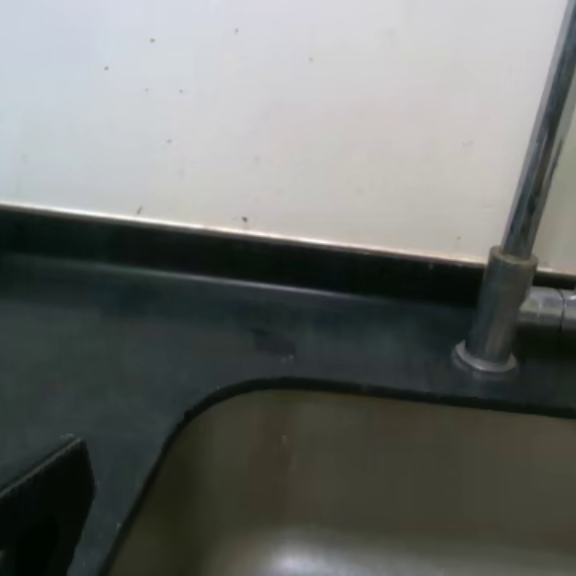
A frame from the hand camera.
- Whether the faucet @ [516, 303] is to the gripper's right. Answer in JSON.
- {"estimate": true}
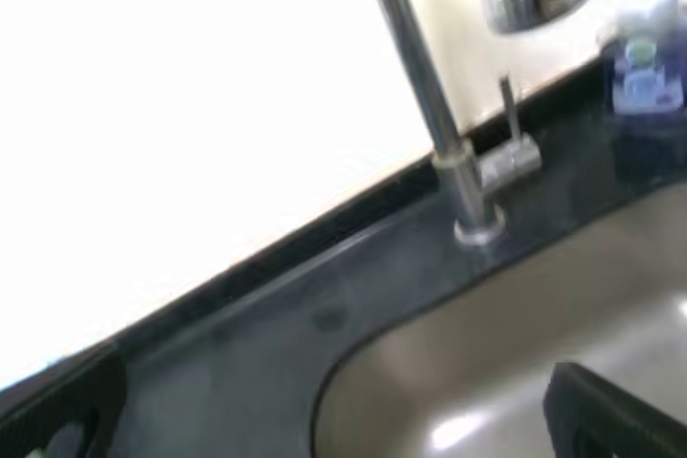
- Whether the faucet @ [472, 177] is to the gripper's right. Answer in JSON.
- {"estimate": true}
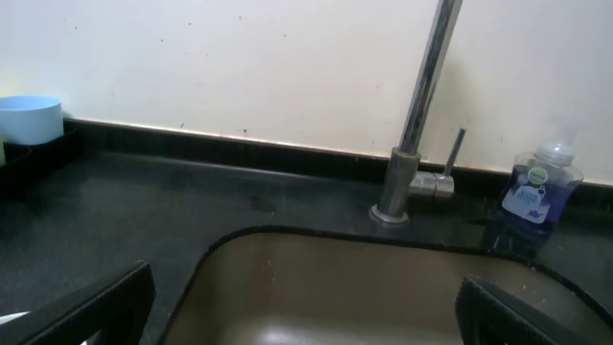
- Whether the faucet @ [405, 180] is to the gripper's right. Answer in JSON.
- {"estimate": true}
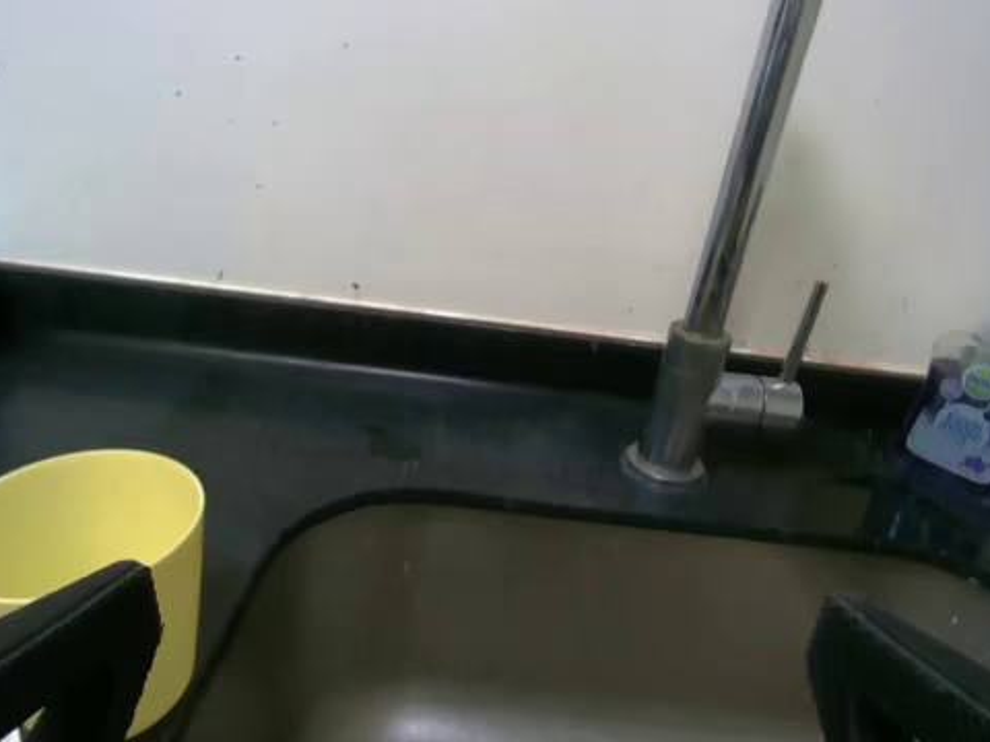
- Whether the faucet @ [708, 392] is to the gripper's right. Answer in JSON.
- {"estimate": true}
